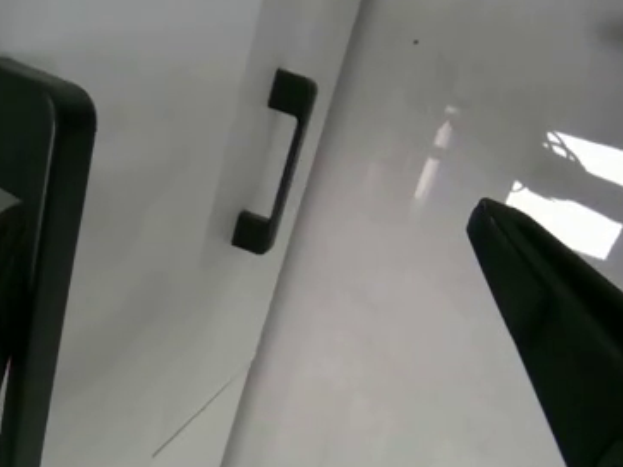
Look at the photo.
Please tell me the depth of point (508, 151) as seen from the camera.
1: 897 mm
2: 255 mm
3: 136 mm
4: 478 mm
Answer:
4: 478 mm
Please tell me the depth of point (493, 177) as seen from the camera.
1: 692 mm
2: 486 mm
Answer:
2: 486 mm
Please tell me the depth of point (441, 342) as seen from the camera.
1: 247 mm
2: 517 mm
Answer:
2: 517 mm
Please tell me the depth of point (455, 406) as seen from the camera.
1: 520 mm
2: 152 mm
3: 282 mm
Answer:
1: 520 mm
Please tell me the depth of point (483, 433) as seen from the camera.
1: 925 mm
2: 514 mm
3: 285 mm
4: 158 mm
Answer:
2: 514 mm
